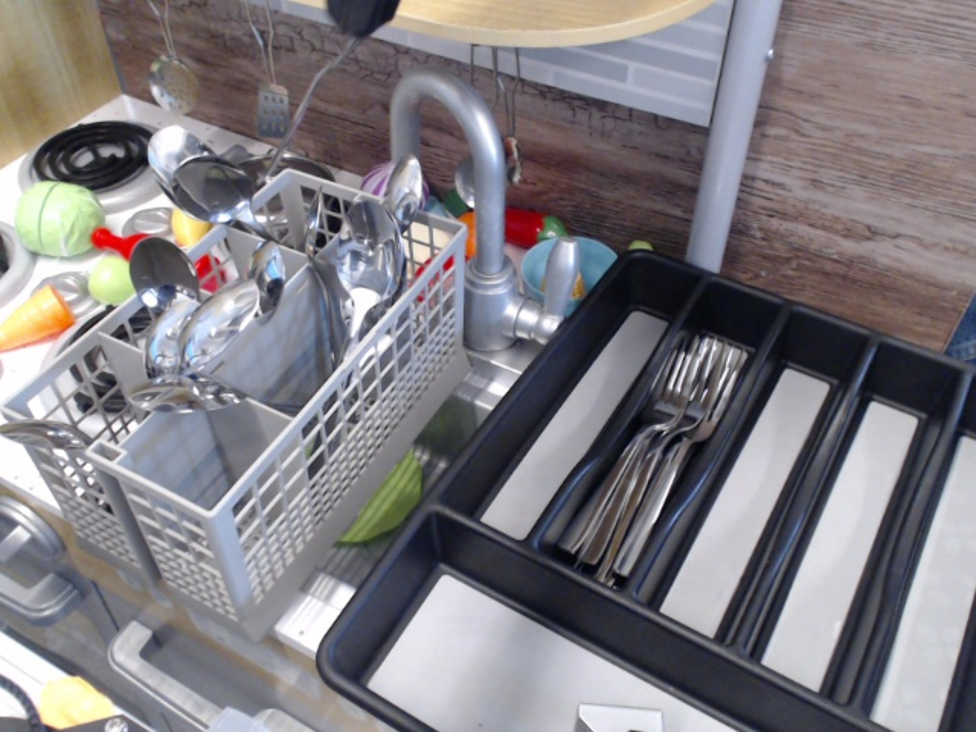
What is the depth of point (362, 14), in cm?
41.9
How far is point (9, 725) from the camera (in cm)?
25.3
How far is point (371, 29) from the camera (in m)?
0.422
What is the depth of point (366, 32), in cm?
42.4
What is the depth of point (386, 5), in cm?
41.3
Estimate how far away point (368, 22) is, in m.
0.420
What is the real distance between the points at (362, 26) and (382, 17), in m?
0.011
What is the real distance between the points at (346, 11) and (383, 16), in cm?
2.5
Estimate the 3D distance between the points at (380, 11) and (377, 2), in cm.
0.4
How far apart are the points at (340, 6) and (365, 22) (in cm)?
1.4
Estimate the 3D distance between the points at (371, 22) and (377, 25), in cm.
0.3
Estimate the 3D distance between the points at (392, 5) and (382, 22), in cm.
2.0
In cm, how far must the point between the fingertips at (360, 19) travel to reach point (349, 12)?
0.6
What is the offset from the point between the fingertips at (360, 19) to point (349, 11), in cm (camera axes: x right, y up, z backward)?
-0.5, 0.3, 0.1
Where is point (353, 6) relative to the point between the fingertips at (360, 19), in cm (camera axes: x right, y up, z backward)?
-0.4, 0.6, 0.0
